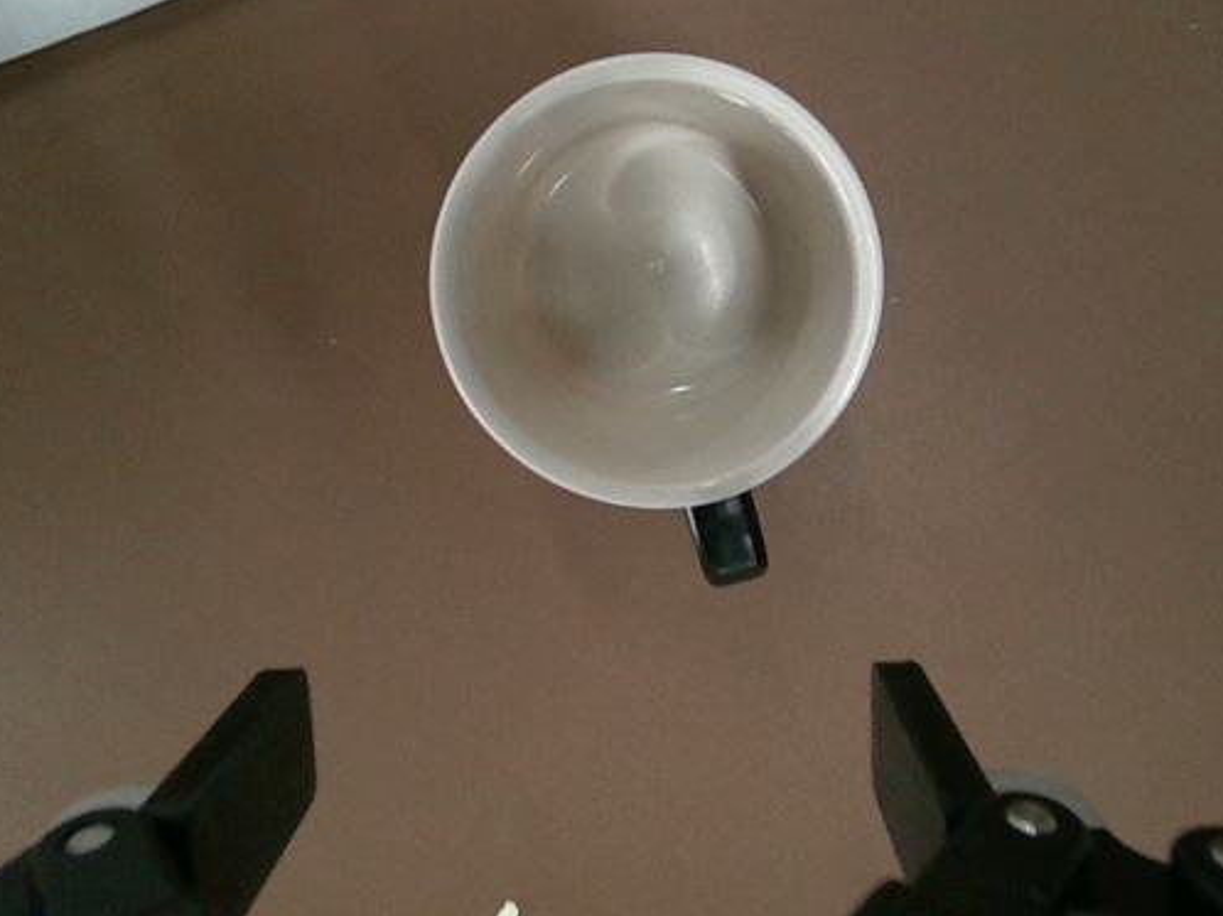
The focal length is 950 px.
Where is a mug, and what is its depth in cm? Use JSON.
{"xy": [659, 278], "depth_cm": 28.4}
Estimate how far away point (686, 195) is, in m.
0.280
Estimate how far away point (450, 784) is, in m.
0.301
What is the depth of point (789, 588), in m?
0.296
